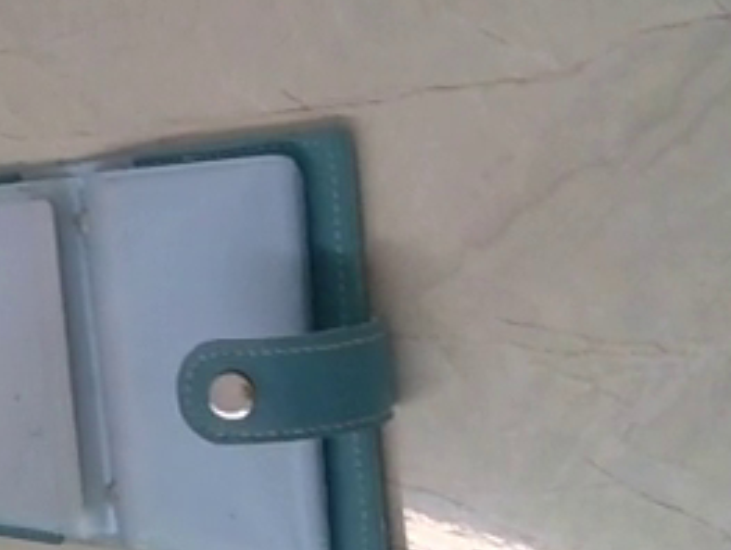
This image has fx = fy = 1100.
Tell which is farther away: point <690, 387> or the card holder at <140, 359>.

the card holder at <140, 359>

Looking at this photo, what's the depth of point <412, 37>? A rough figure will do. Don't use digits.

twenty-three centimetres

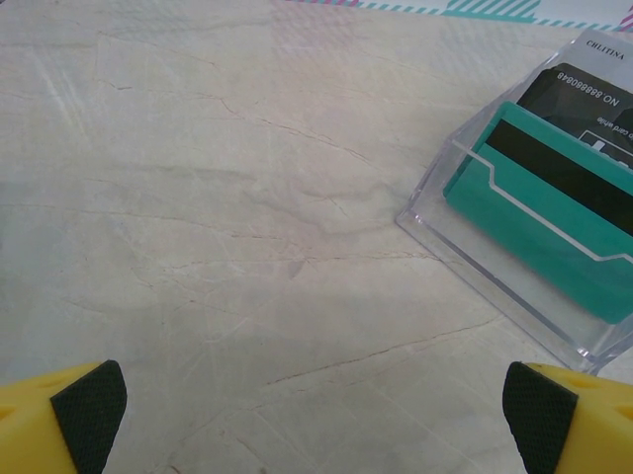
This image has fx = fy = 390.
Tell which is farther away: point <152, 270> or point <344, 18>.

point <344, 18>

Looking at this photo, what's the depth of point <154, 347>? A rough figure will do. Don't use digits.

fifteen centimetres

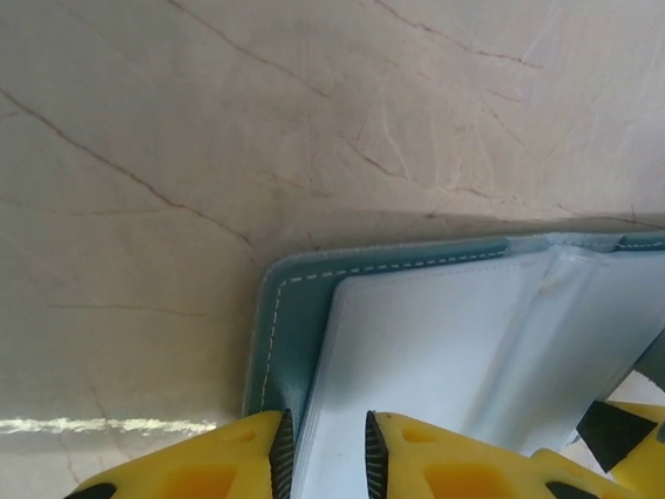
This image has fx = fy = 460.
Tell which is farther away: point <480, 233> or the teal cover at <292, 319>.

point <480, 233>

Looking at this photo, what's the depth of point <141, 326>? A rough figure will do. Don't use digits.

eight centimetres

